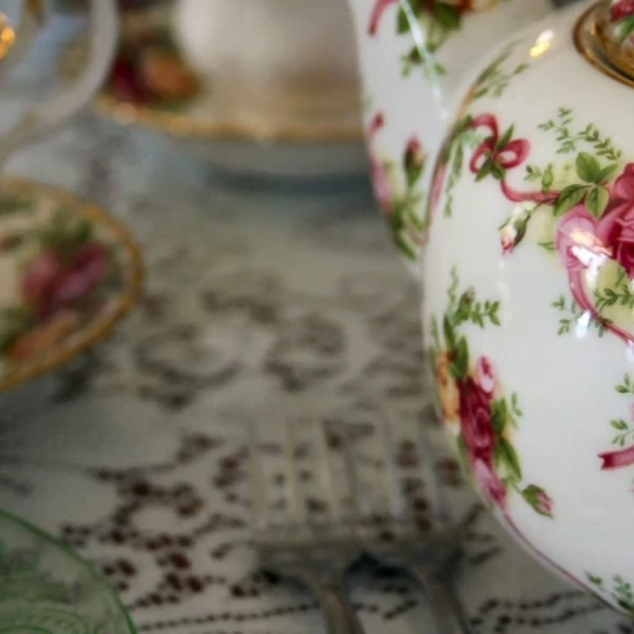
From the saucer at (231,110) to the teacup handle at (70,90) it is 0.11 m.
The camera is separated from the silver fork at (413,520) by 0.42 m.
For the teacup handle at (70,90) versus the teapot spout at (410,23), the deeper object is the teacup handle.
